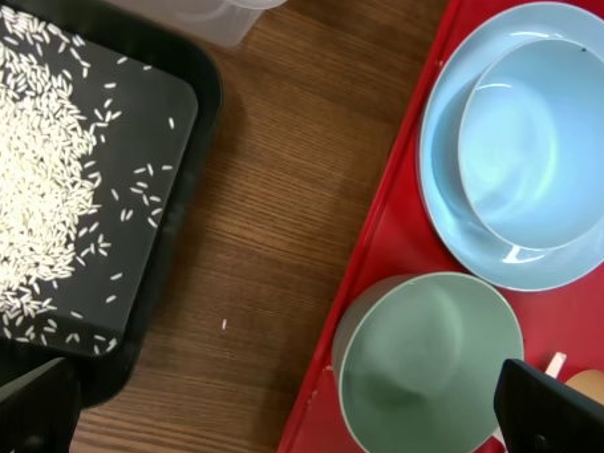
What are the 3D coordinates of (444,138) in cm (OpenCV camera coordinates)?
(8.5, -5.2, 25.9)

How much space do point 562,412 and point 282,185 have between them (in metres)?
0.203

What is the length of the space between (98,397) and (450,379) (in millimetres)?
221

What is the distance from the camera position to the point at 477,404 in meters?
0.277

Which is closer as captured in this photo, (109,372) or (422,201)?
(109,372)

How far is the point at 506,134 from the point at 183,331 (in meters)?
0.242

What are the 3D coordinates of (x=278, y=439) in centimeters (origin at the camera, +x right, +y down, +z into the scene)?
(-1.6, 13.9, 27.9)

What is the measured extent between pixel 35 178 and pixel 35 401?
177mm

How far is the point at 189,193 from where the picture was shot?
0.771ft

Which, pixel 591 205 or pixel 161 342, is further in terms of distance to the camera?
pixel 591 205

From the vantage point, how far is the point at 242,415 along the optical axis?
0.270 metres

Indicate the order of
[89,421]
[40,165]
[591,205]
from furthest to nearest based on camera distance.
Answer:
[591,205] > [89,421] > [40,165]

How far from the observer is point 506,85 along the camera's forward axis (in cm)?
28.3

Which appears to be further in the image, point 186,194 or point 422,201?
point 422,201

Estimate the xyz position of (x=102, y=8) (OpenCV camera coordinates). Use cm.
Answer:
(-9.3, -10.1, 19.7)

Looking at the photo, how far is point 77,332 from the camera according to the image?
234mm

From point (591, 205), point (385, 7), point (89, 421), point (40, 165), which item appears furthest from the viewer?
point (591, 205)

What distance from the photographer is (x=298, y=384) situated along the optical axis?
278 millimetres

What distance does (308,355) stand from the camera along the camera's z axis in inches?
10.93

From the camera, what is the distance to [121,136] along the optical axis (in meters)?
0.229

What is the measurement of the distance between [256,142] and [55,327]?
0.152 meters

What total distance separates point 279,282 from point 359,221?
2.51 inches

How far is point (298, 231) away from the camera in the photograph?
266 mm
